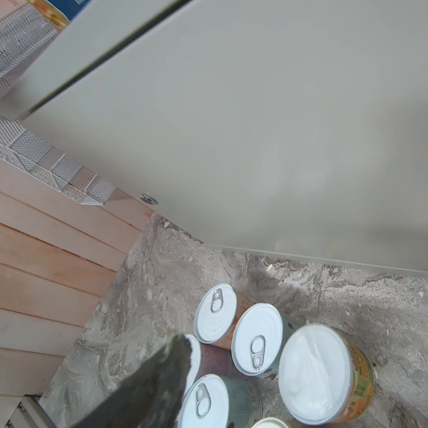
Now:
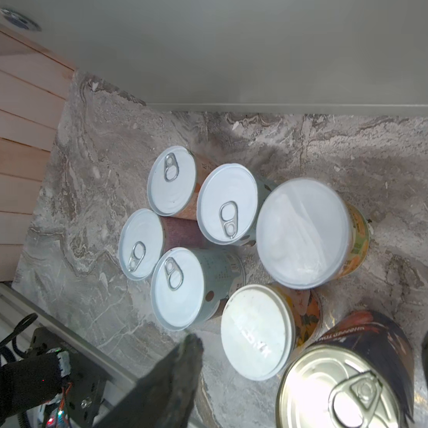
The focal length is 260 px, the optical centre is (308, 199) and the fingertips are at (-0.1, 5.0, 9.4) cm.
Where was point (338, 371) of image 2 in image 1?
out of view
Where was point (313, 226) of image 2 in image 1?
[323, 366]
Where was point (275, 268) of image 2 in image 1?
[291, 401]
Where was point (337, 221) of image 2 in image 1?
[341, 363]
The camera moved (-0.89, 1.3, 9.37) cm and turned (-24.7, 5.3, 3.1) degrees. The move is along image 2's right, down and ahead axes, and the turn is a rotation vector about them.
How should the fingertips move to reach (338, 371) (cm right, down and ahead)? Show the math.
Match in image 1: out of view, so can't triangulate
Depth by eye: about 14.3 cm
Right of the camera: about 1.7 cm
Down from the camera: about 8.9 cm
Offset = (right, down, depth) - fingertips = (1.7, 8.9, 14.3) - (-0.1, 5.0, 9.4) = (1.8, 3.9, 4.9) cm
Between the fingers? no
